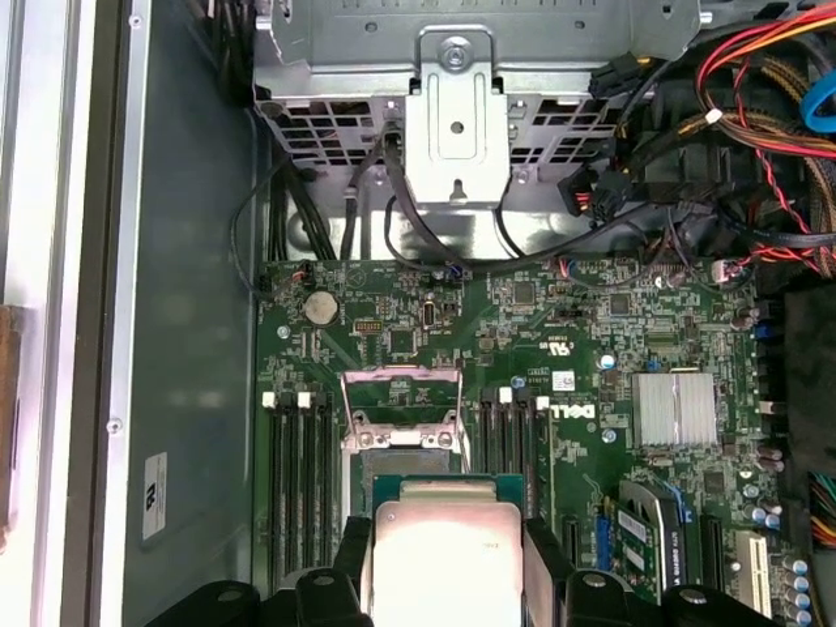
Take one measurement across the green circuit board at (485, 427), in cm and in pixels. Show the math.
True size ≈ 30.0 cm
Edges: (256, 426), (759, 429)
Size in pixels = √((759 − 256)² + (429 − 426)²) = 503 px
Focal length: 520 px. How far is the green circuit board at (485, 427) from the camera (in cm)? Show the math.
Distance from the camera = focal length × true size / size in pixels = 520 × 30.0 / 503 = 31.0 cm
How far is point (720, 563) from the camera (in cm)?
29.1
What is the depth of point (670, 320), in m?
0.312
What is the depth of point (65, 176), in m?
0.347
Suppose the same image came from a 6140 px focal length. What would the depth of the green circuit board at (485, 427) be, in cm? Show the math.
Distance from the camera = focal length × true size / size in pixels = 6140 × 30.0 / 503 = 366.2 cm
